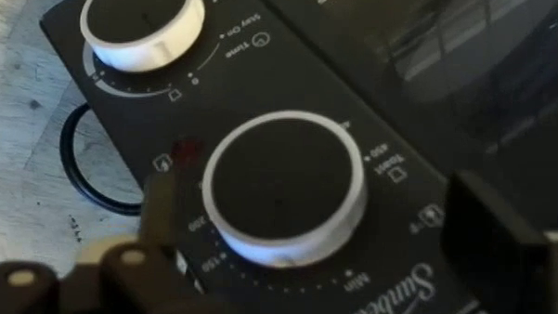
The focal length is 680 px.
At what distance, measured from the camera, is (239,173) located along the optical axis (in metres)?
0.191

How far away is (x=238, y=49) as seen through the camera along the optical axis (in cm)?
22.8

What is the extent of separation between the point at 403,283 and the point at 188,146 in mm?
77

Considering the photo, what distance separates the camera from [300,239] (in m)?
0.177

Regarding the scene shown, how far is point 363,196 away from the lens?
18.6cm

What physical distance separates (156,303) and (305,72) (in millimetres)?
129

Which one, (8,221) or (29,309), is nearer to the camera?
(29,309)

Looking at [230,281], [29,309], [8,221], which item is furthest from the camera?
[8,221]

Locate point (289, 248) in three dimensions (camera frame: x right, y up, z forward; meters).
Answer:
(0.002, -0.023, 0.177)

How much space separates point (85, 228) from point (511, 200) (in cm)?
25.2

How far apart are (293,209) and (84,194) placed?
0.621 ft

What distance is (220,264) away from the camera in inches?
7.43

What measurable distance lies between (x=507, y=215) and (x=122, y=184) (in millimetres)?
255

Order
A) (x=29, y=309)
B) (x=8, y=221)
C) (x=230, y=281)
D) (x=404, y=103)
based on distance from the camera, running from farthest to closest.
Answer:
1. (x=8, y=221)
2. (x=404, y=103)
3. (x=230, y=281)
4. (x=29, y=309)

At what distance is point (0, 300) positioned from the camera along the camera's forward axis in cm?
10.3

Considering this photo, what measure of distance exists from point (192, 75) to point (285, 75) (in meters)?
0.032

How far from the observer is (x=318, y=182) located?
0.185 meters

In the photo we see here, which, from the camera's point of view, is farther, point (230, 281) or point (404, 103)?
point (404, 103)

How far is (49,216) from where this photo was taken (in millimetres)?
355

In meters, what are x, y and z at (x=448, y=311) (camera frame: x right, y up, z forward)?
(0.040, -0.037, 0.172)

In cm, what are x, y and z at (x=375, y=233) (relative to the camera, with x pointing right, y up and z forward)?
(2.5, -2.0, 18.6)

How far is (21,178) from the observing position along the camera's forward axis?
0.331 m

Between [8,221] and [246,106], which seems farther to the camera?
[8,221]
